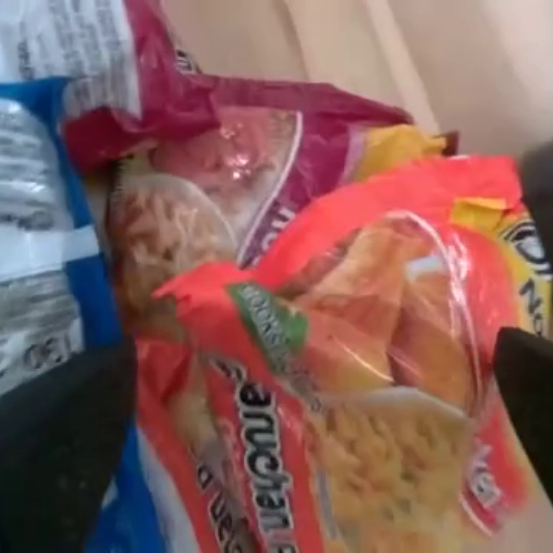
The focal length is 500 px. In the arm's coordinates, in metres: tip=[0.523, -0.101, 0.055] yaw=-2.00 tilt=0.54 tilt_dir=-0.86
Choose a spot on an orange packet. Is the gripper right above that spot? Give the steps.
Orange packet: at (347, 386)
Where the gripper would land: (317, 363)
Gap right in the picture ~ 0.005 m
Gap up in the picture ~ -0.006 m
Picture right, in the arm's axes = (cos(yaw), sin(yaw)) = (cos(-2.00), sin(-2.00)) = (-0.416, -0.909)
Picture up, in the arm's axes = (-sin(yaw), cos(yaw)) = (0.909, -0.416)
Move = gap right * picture right + gap up * picture up = 0.005 * (-0.416, -0.909) + (-0.006) * (0.909, -0.416) = (-0.008, -0.002) m
Goal = tip + move = (0.523, -0.101) + (-0.008, -0.002) = (0.515, -0.103) m
Length of the move = sqrt((-0.008)**2 + (-0.002)**2) = 0.008 m
Lined up (within 0.02 m)? 0.008 < 0.02, so yes
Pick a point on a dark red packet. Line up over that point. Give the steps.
Dark red packet: at (226, 154)
Where the gripper would land: (317, 363)
Gap right in the picture ~ -0.016 m
Gap up in the picture ~ 0.055 m
Picture right, in the arm's axes = (cos(yaw), sin(yaw)) = (cos(-2.00), sin(-2.00)) = (-0.416, -0.909)
Picture up, in the arm's axes = (-sin(yaw), cos(yaw)) = (0.909, -0.416)
Move = gap right * picture right + gap up * picture up = -0.016 * (-0.416, -0.909) + 0.055 * (0.909, -0.416) = (0.057, -0.008) m
Goal = tip + move = (0.523, -0.101) + (0.057, -0.008) = (0.580, -0.109) m
Length of the move = sqrt(0.057**2 + (-0.008)**2) = 0.058 m
Lined up before the move (within 0.02 m)? 0.058 >= 0.02, so no
